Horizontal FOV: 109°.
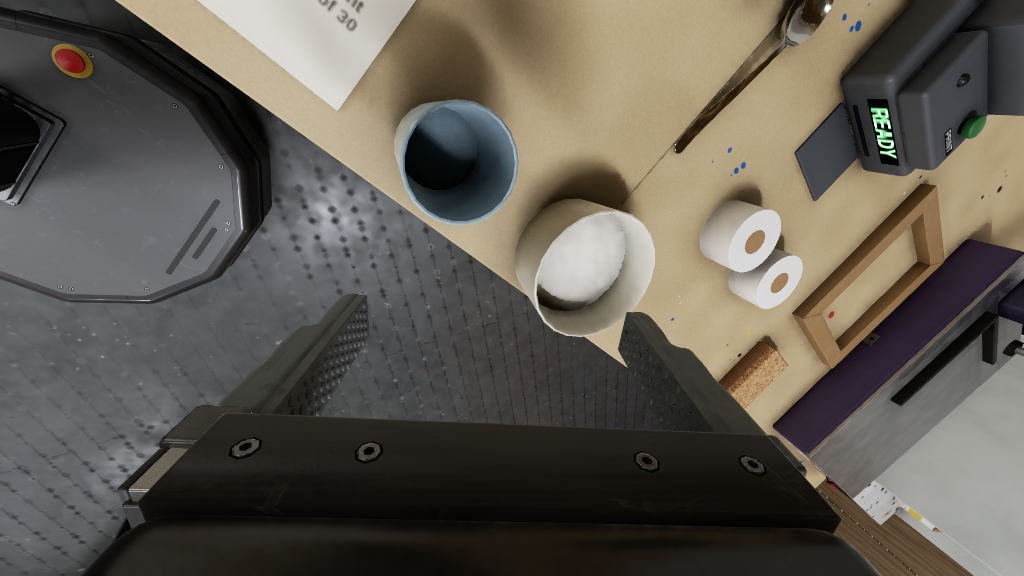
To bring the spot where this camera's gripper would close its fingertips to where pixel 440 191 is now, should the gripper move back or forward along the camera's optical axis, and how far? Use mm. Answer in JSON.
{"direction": "forward", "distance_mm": 132}

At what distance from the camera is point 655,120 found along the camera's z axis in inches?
13.44

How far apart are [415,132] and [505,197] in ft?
0.311

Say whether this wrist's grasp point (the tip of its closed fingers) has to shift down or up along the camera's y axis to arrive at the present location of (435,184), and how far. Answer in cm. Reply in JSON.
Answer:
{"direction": "up", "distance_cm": 9.8}

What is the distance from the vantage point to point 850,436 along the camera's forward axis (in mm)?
672

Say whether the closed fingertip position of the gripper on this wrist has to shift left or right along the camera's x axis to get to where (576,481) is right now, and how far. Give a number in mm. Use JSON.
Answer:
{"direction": "right", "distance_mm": 17}

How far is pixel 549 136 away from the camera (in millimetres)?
314

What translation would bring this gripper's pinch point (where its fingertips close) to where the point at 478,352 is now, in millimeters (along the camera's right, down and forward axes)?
(-128, 243, 1321)

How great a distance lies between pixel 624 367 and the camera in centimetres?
184.3

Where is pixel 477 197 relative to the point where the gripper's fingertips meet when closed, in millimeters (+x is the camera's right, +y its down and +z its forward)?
(-19, -81, 103)

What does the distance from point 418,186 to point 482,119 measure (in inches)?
2.84

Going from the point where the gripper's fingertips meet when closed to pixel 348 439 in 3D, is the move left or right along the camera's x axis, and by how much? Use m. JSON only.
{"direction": "left", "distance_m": 0.024}

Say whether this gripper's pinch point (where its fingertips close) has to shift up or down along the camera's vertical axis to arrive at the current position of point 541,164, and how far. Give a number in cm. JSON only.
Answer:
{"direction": "up", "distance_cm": 12.3}

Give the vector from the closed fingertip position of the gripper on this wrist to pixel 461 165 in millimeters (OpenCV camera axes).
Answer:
(-34, -113, 133)

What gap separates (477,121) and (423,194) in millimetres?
63

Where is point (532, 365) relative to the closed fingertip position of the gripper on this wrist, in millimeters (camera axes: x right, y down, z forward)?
(96, 323, 1456)

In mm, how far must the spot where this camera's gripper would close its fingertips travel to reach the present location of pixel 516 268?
191

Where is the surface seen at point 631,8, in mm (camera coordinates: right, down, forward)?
(94, -219, 291)

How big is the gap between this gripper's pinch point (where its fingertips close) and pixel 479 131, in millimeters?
171

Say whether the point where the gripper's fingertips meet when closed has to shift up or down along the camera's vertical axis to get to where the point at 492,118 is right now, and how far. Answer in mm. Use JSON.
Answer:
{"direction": "up", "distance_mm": 116}
